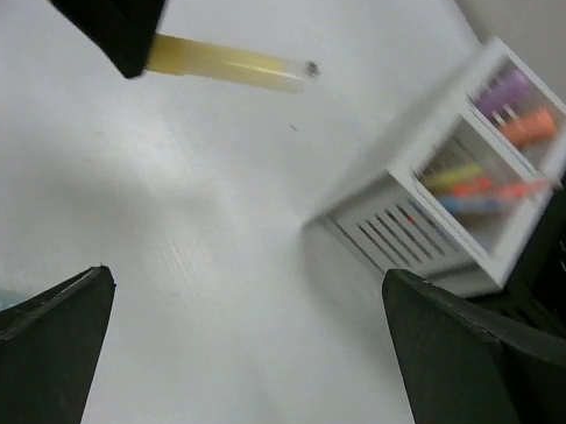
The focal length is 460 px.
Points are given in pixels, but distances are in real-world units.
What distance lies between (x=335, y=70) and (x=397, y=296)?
39.5 centimetres

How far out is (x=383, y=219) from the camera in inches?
13.96

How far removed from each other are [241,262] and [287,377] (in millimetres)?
98

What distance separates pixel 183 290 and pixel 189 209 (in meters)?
0.068

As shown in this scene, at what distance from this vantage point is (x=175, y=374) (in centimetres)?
33.0

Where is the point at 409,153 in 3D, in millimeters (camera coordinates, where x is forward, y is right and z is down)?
(314, 84, -39)

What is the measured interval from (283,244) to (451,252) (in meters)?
0.137

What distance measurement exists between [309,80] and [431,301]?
1.283 feet

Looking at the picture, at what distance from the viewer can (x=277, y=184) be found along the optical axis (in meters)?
0.417

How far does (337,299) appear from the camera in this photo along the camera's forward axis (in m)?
0.403

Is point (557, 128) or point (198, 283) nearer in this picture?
point (198, 283)

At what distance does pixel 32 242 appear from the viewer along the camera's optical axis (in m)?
0.320

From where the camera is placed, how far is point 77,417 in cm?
11.8

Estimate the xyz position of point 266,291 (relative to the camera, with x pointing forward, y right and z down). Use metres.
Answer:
(0.379, -0.014, 0.066)

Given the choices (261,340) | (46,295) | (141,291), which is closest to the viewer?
(46,295)

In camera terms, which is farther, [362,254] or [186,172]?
[362,254]

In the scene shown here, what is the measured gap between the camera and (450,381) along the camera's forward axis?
0.102 meters

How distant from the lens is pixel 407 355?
0.129 metres

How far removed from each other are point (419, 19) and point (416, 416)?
54.9cm

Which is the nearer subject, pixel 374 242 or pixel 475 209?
pixel 475 209

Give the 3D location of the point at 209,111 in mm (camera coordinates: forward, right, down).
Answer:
(414, -68, -92)

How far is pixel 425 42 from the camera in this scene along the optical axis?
560 mm

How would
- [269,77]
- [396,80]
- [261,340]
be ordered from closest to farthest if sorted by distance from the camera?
[269,77] → [261,340] → [396,80]
